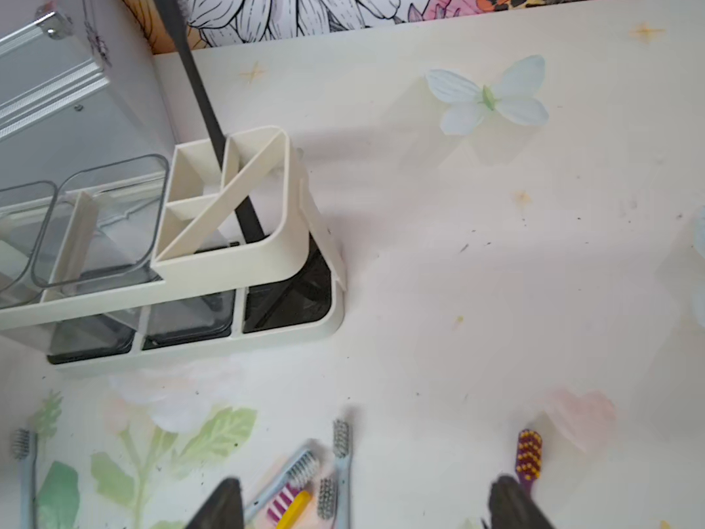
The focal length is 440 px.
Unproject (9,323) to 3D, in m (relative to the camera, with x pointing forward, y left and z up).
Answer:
(0.265, 0.200, -0.031)

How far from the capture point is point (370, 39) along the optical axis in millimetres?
455

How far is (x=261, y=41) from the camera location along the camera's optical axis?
0.52 m

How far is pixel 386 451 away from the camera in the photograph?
27.2cm

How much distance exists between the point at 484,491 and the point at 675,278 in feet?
0.57

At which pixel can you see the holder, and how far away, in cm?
[238,258], 22.3 cm

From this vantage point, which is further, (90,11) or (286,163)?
(90,11)

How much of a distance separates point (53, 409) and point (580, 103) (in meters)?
0.47

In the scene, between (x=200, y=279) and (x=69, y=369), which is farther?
(x=69, y=369)

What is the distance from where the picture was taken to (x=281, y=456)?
28.5 cm

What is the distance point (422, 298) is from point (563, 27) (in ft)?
0.95

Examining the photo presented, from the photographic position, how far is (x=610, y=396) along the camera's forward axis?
25.7 cm

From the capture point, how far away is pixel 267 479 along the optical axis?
0.28 meters

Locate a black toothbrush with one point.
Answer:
(197, 90)

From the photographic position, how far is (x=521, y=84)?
1.245ft

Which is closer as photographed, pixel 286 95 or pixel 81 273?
pixel 81 273

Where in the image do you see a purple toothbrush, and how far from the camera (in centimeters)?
(528, 448), 24.2 centimeters

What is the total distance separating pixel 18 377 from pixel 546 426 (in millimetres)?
390

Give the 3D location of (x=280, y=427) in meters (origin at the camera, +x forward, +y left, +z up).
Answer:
(0.293, 0.046, -0.098)

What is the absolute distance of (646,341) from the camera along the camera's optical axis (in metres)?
0.27
